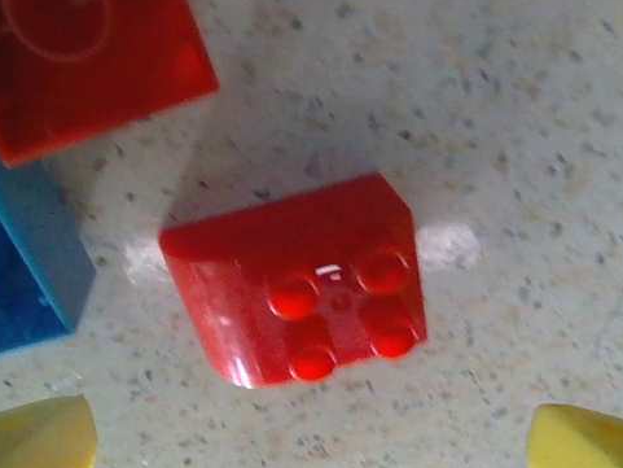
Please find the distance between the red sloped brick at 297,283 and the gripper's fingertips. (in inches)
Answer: 1 in
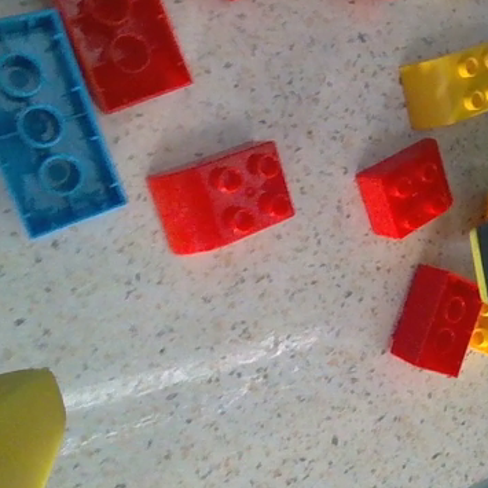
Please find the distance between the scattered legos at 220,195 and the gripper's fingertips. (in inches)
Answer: 5 in
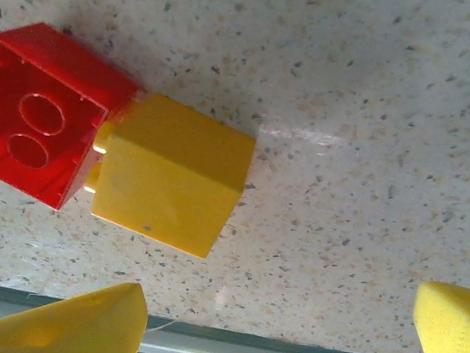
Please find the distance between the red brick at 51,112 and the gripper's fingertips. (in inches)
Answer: 3 in
